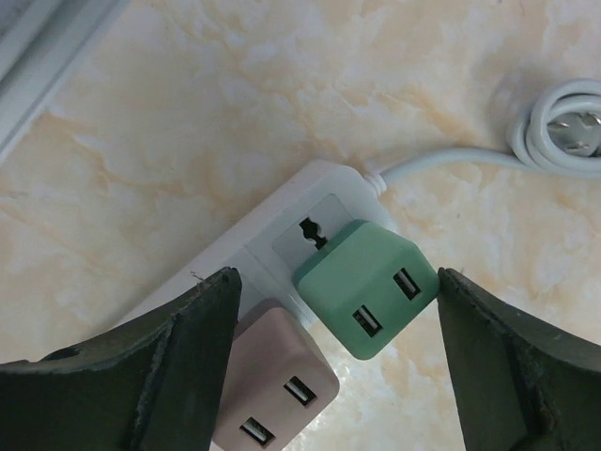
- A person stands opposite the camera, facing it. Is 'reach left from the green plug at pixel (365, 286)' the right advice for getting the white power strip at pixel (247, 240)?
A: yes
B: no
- B
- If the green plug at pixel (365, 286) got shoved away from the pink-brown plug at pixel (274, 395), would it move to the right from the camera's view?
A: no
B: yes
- B
